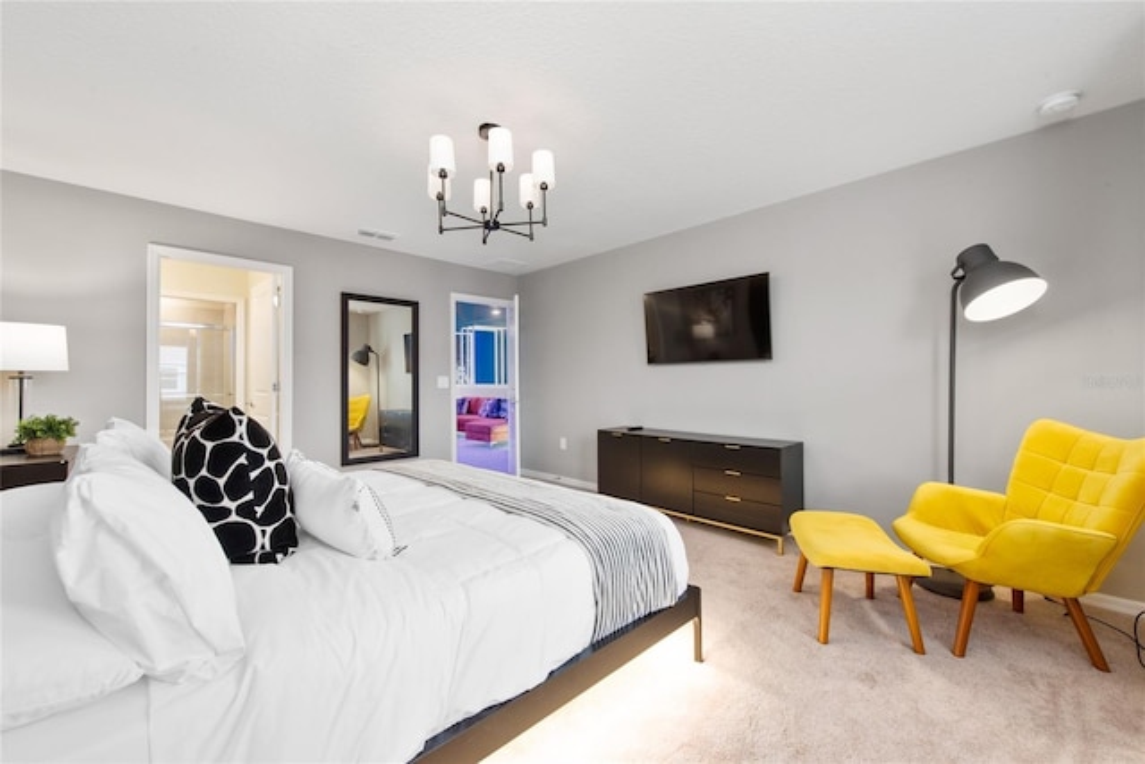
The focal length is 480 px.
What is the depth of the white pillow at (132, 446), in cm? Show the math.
Endpoints: (96, 433), (171, 472)
True span ≈ 30.2 cm
Span in pixels = √((171 - 96)² + (472 - 433)²) = 85 px
Distance = focal length × true span / span in pixels = 480 × 30.2 / 85 = 170.5 cm
